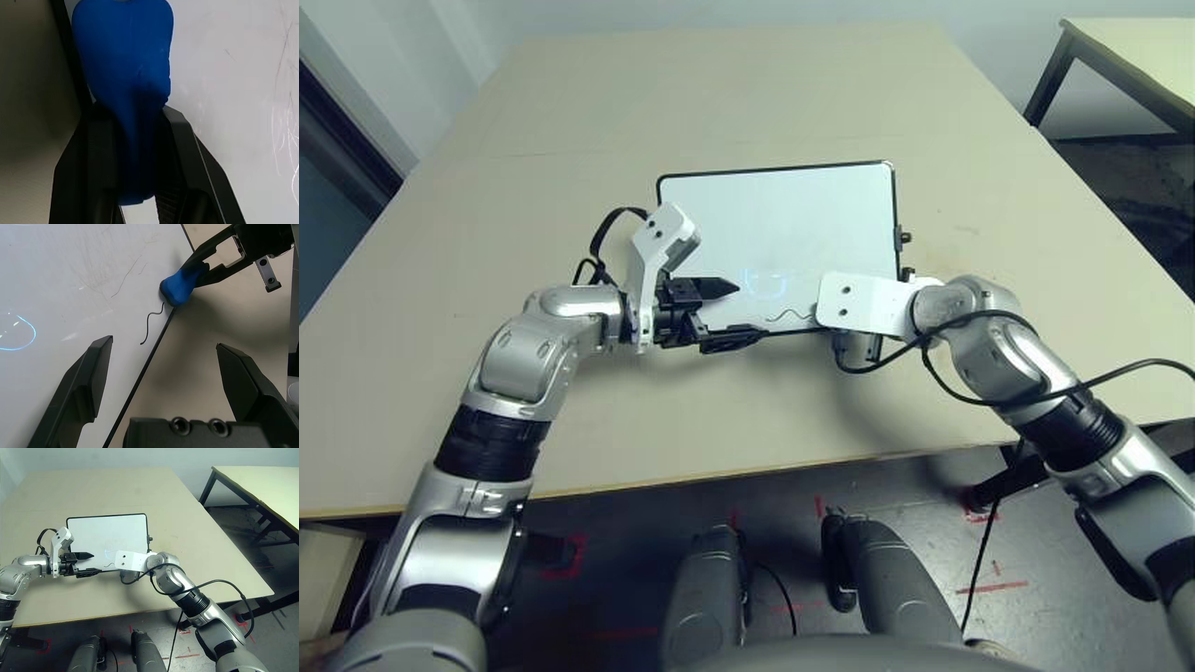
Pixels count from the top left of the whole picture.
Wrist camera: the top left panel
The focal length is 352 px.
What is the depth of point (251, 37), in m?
0.147
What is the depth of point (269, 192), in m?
0.172
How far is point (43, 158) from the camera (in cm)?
14.8
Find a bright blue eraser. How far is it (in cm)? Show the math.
Pixel: (123, 64)
Endpoints: (121, 1), (129, 203)
Apparent size = sqrt((129 - 121)**2 + (203 - 1)**2) = 202 px
True size ~ 6.8 cm
Distance from the camera = focal length * true size / apparent size = 352 * 6.8 / 202 = 11.8 cm
